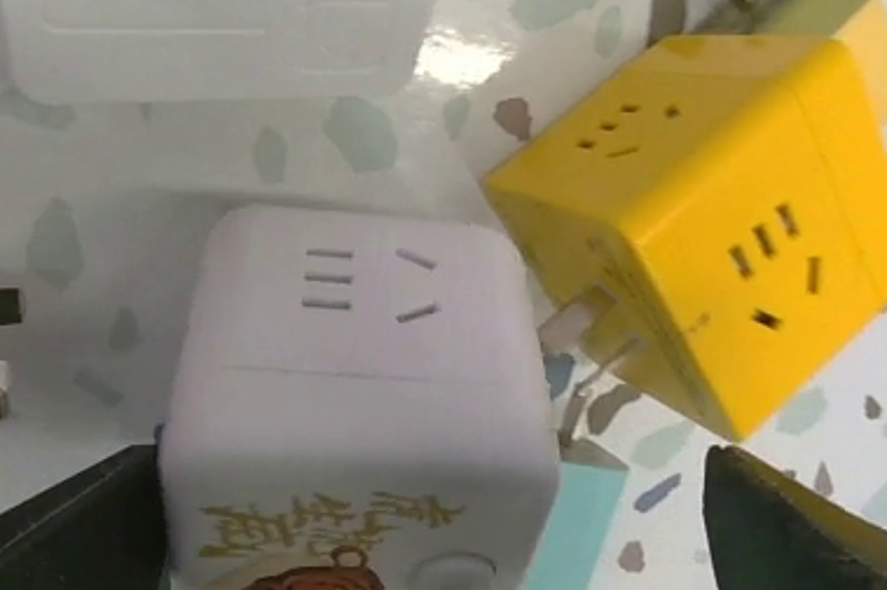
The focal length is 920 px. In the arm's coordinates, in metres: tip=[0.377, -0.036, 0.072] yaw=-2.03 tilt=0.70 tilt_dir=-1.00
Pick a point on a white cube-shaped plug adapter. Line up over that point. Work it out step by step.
White cube-shaped plug adapter: pixel (359, 455)
Where the gripper would land: (435, 462)
Gap right in the image ≈ -0.021 m
Gap up in the image ≈ 0.014 m
Image right, in the arm's axes = (cos(yaw), sin(yaw)) = (cos(-2.03), sin(-2.03)) = (-0.443, -0.896)
Image up, in the arm's axes = (-sin(yaw), cos(yaw)) = (0.896, -0.443)
Move = gap right × image right + gap up × image up = -0.021 × (-0.443, -0.896) + 0.014 × (0.896, -0.443) = (0.022, 0.013) m
New position = tip + move = (0.377, -0.036) + (0.022, 0.013) = (0.399, -0.023) m
Length of the move = √(0.022² + 0.013²) = 0.026 m
Lined up already (within 0.02 m)? 0.026 ≥ 0.02, so no
